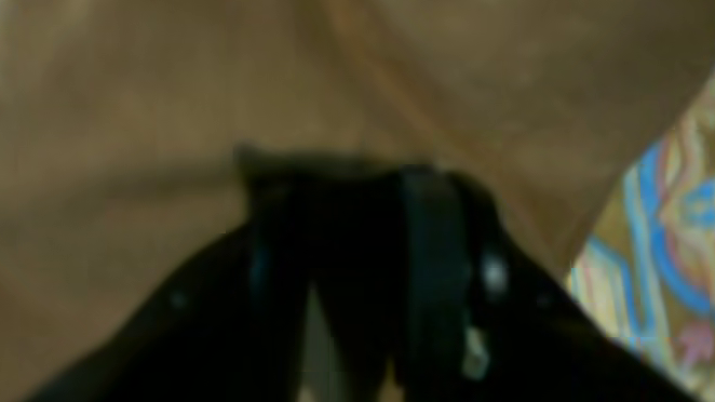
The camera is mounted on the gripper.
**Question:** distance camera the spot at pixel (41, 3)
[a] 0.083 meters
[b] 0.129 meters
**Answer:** b

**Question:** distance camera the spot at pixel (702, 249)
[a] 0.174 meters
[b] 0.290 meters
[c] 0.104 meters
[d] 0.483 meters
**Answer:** a

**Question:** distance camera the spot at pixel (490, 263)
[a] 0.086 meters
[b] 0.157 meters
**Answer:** a

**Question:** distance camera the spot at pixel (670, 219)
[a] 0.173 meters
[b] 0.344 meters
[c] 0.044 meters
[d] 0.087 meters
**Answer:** a

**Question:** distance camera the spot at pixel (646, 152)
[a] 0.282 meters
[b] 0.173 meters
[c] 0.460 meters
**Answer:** b

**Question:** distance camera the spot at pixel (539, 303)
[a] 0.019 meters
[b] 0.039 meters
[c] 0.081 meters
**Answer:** c

